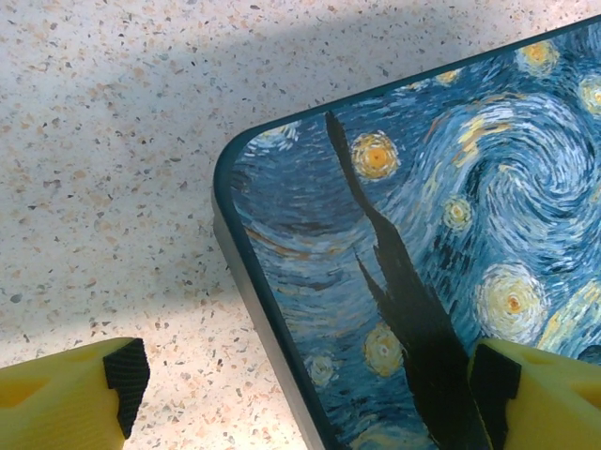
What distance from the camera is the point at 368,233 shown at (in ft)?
0.310

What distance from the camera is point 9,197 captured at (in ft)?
0.438

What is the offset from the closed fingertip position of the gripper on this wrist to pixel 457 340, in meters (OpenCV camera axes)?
(0.040, -0.004, 0.002)

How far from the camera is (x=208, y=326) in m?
0.146

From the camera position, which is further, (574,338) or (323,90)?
(323,90)

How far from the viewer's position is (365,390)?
0.088 meters

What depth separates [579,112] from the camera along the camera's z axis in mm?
117

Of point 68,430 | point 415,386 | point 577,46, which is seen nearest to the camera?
point 68,430

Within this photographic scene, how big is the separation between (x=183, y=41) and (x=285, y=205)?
0.114 m

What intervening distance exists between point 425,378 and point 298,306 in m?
0.038

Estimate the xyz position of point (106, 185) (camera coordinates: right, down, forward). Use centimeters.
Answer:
(-7.6, -1.6, 14.3)

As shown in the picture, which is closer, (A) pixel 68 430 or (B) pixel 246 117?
(A) pixel 68 430

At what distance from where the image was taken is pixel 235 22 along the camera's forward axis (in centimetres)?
16.9

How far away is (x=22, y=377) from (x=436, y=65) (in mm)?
215

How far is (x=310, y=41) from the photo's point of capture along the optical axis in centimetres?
17.8

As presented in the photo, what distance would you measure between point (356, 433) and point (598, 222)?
9.7 centimetres

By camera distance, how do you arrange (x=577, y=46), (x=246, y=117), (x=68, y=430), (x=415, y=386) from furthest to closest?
(x=246, y=117) > (x=577, y=46) > (x=415, y=386) > (x=68, y=430)

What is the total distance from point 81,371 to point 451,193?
0.098m

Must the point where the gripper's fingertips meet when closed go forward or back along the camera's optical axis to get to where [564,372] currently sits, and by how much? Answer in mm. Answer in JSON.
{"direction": "back", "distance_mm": 22}

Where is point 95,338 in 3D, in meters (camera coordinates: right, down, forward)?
(-0.076, 0.042, 0.134)

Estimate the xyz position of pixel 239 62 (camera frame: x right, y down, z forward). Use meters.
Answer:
(-0.028, -0.074, 0.167)

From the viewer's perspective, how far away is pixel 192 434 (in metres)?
0.138

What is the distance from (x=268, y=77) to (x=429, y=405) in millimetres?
146

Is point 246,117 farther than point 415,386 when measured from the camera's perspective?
Yes

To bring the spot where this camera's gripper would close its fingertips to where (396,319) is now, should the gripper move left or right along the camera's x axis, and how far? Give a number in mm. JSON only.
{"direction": "right", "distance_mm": 23}

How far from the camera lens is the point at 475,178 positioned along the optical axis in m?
0.104

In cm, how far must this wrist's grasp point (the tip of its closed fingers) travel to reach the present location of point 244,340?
6.2
